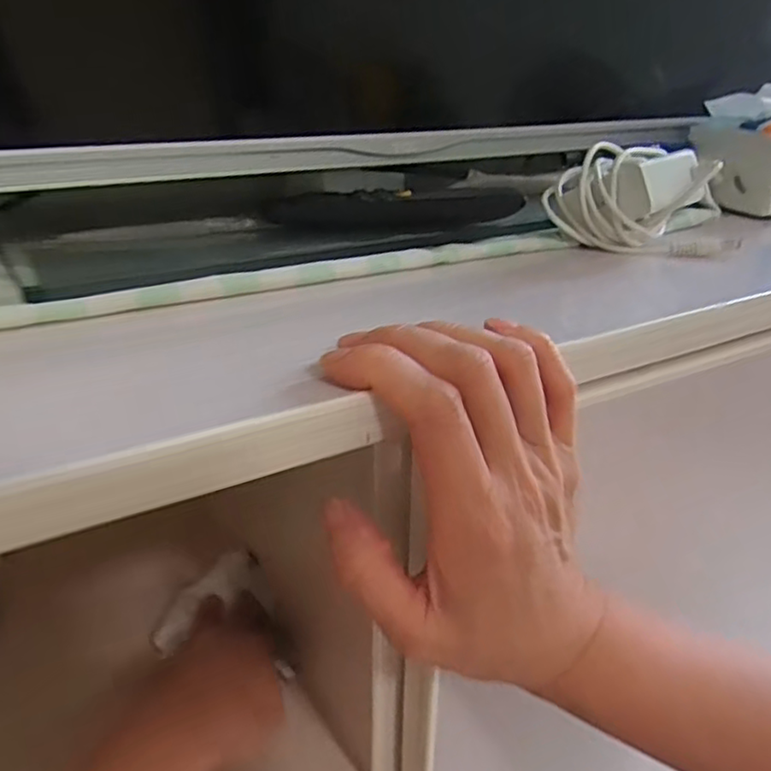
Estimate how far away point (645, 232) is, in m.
0.359
